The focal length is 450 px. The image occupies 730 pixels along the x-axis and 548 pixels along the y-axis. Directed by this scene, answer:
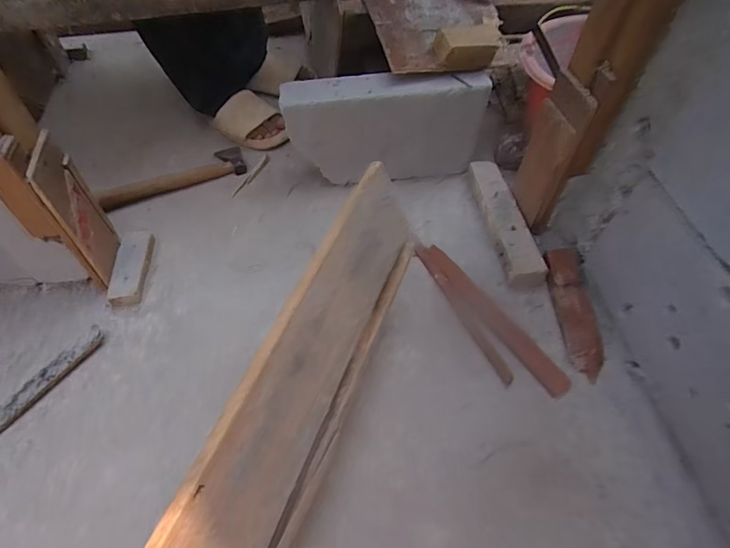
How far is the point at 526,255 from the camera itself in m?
0.791

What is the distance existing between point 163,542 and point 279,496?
0.432 feet

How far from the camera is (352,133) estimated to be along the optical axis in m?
0.841

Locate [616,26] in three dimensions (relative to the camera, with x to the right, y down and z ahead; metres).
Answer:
(0.315, -0.313, 0.601)

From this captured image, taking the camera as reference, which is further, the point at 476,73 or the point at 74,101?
the point at 74,101

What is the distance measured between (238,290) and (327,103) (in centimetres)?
36.7

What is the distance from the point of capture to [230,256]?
2.725 ft

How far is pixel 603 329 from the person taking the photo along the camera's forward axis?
29.39 inches

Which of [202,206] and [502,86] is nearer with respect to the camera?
[202,206]

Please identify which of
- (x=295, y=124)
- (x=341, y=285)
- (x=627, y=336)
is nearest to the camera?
(x=341, y=285)

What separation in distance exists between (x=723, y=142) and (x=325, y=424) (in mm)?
533

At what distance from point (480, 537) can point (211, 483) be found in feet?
1.189

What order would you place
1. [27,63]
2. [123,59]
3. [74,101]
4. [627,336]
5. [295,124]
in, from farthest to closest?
[123,59], [74,101], [27,63], [295,124], [627,336]

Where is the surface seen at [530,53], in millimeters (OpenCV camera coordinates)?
(321, -432, 915)

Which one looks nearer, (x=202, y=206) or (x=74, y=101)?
(x=202, y=206)

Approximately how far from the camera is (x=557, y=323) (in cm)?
74.6

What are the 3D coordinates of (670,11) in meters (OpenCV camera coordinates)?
(0.354, -0.306, 0.562)

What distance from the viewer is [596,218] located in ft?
2.453

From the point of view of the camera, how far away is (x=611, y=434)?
655mm

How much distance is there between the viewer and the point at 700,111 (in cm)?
54.6

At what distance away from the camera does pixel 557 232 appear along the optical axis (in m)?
0.832

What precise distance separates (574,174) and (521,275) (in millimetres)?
179

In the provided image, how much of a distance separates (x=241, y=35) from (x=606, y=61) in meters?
0.758
